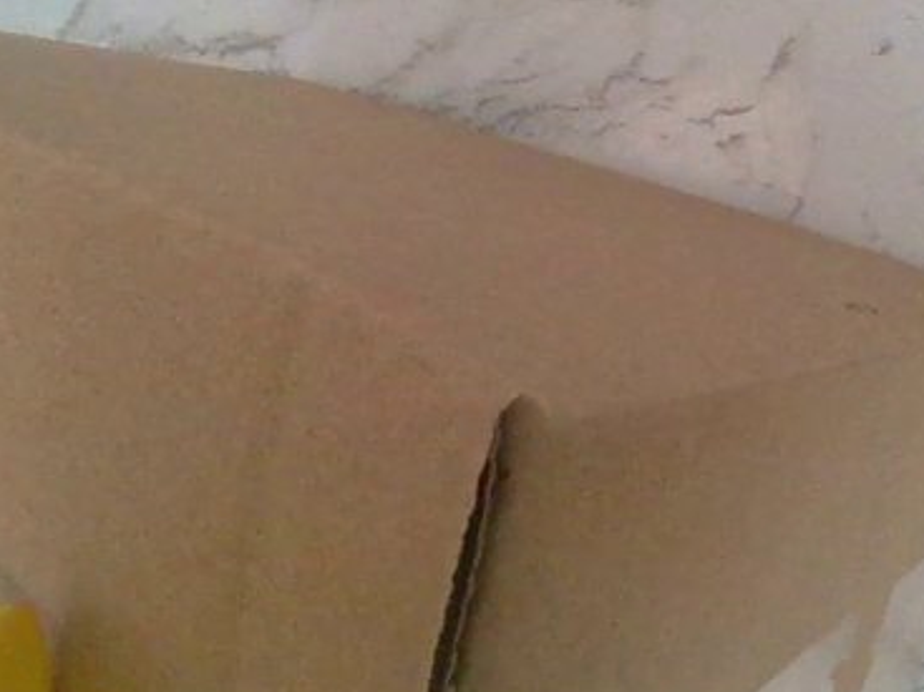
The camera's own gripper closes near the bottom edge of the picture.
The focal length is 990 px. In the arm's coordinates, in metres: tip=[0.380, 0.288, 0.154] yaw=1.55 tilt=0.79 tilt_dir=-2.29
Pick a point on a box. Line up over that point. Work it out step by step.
Box: pixel (479, 502)
Going straight down, the gripper lands at: (544, 667)
Gap right in the picture: about 0.017 m, ignoring height (the point only appears left of the landing spot because of the viewpoint)
Gap up in the picture: about 0.020 m
Picture right, in the arm's axes = (cos(yaw), sin(yaw)) = (cos(1.55), sin(1.55)) = (0.021, 1.000)
Picture up, in the arm's axes = (-sin(yaw), cos(yaw)) = (-1.000, 0.021)
Move = gap right * picture right + gap up * picture up = 0.017 * (0.021, 1.000) + 0.020 * (-1.000, 0.021) = (-0.020, 0.017) m
Goal = tip + move = (0.380, 0.288) + (-0.020, 0.017) = (0.360, 0.305) m
Length of the move = sqrt((-0.020)^2 + 0.017^2) = 0.026 m
Already lined up (within 0.02 m)? 0.026 >= 0.02, so no
